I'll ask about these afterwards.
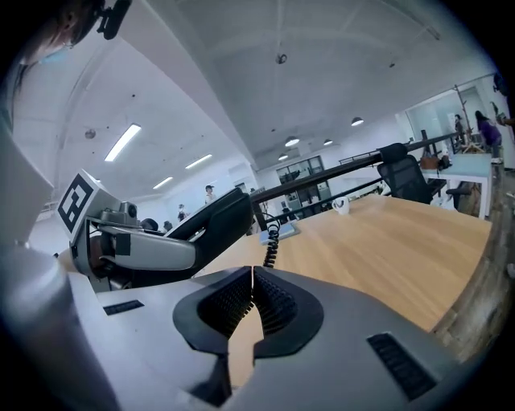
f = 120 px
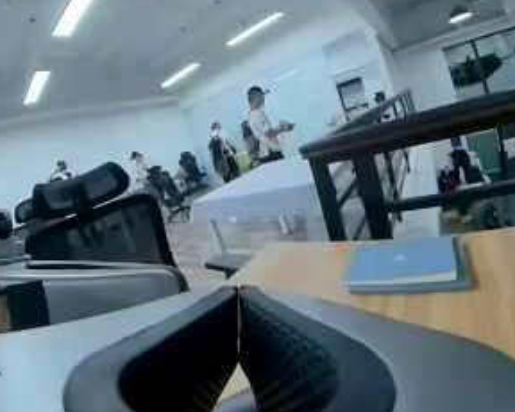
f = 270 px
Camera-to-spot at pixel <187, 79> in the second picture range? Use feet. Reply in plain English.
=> Depth: 18.0 feet.
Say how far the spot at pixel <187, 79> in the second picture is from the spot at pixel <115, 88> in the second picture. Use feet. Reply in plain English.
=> Just about 5.4 feet.
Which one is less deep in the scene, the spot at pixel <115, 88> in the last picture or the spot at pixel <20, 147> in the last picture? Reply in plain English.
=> The closer one is the spot at pixel <20, 147> in the last picture.
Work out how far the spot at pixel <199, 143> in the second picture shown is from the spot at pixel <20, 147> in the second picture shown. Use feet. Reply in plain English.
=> About 11.7 feet apart.
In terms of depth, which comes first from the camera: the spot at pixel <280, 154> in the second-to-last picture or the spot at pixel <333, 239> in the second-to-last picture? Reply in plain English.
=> Going with the spot at pixel <333, 239> in the second-to-last picture.
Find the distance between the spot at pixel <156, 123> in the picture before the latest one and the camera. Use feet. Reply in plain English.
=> Roughly 7.1 feet.
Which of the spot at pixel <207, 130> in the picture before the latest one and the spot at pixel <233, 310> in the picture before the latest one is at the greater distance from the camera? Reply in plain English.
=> The farther one is the spot at pixel <207, 130> in the picture before the latest one.
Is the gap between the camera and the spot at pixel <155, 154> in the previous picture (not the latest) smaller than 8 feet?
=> No
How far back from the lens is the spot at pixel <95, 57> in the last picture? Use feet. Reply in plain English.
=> About 13.2 feet.
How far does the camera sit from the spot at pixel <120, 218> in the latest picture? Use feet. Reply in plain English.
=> Its depth is about 3.2 feet.
